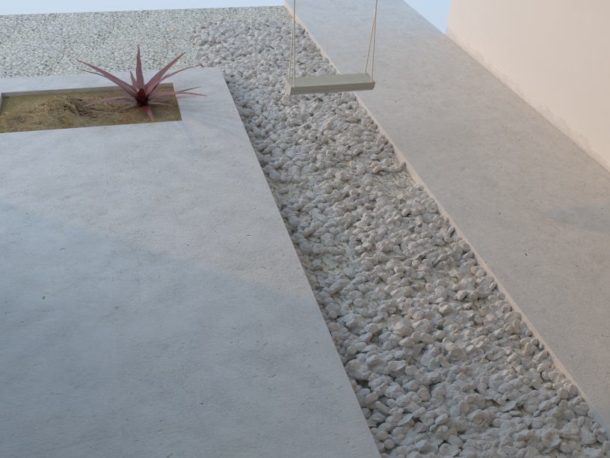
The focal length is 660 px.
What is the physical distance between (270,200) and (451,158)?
1163 millimetres

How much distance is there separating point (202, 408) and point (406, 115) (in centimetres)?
262

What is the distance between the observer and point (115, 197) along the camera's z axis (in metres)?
3.16

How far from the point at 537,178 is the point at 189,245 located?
76.2 inches

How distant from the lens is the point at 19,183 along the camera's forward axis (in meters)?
3.22

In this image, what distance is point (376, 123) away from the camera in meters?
4.12

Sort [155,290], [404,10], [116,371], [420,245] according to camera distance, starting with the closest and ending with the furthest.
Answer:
[116,371], [155,290], [420,245], [404,10]

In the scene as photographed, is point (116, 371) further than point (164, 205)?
No

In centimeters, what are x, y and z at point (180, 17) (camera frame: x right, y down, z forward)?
(-104, -175, 569)

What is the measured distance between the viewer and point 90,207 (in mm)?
3073

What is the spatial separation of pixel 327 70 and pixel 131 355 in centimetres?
307

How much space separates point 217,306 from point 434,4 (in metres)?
7.05

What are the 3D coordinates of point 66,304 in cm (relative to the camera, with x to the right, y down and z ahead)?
(-92, 29, 251)

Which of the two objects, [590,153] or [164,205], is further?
[590,153]

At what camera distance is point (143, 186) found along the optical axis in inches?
128

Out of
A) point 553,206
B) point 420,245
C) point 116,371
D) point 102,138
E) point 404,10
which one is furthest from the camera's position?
point 404,10

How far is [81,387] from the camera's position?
2175 millimetres

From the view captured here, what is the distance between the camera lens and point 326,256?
3031 mm

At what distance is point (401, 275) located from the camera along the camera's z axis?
289 cm

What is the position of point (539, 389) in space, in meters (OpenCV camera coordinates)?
(0.86, 0.59, 2.38)

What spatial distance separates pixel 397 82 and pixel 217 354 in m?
2.86

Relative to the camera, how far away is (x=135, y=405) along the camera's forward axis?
212 centimetres

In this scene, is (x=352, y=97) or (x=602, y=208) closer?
(x=602, y=208)
